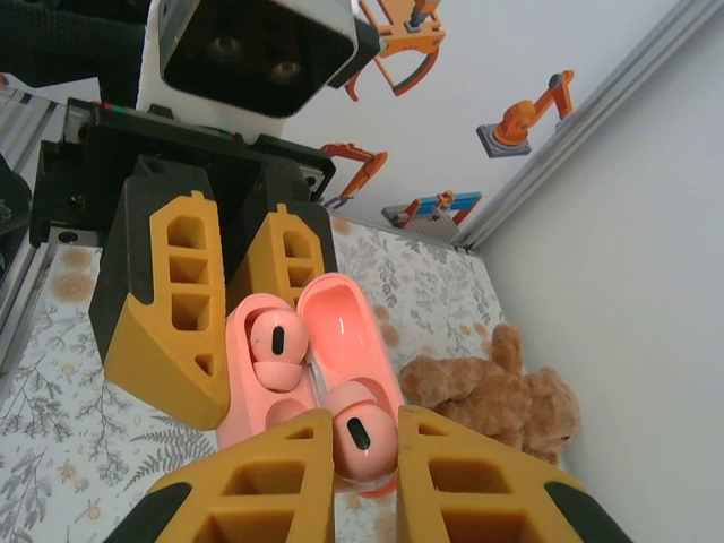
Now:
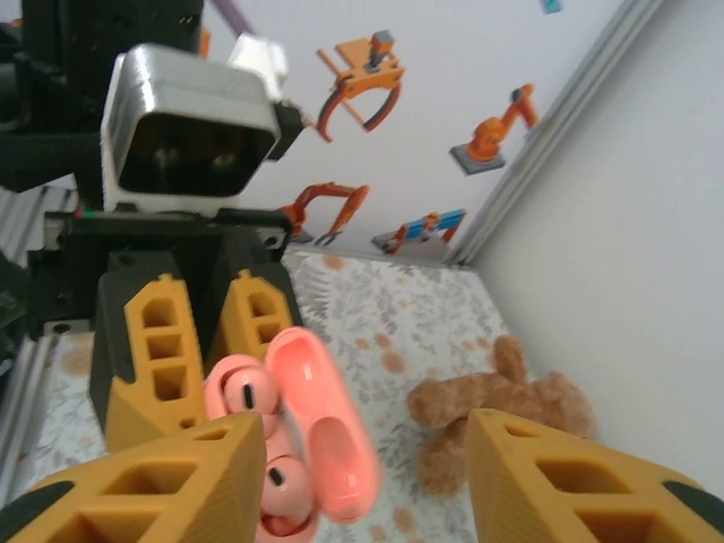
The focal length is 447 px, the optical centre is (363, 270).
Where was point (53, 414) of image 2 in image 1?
[38, 337]
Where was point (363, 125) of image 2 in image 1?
[393, 88]
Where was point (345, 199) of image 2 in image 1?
[362, 164]
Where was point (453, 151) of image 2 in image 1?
[479, 129]
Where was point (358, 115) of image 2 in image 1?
[388, 77]
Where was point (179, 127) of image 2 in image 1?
moved
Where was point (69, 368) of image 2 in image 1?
[60, 292]
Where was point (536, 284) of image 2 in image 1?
[542, 279]
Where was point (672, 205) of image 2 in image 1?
[697, 216]
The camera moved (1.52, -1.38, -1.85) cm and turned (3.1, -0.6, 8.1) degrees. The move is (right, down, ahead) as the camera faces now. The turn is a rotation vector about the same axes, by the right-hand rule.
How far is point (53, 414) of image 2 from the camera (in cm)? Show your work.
Same point in image 1: (38, 337)
Lens distortion: small
Without the rotation = (38, 337) rotated by (-3.1, 0.6, -8.1) degrees = (56, 407)
Parallax in y = 407 − 414 = -7 px, too small to triangulate
Depth ≈ 45.1 cm
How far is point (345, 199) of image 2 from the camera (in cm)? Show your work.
Same point in image 1: (362, 164)
Lens distortion: small
Without the rotation = (362, 164) rotated by (-3.1, 0.6, -8.1) degrees = (354, 190)
Parallax in x = 354 − 345 = 9 px, too small to triangulate
Depth ≈ 82.6 cm
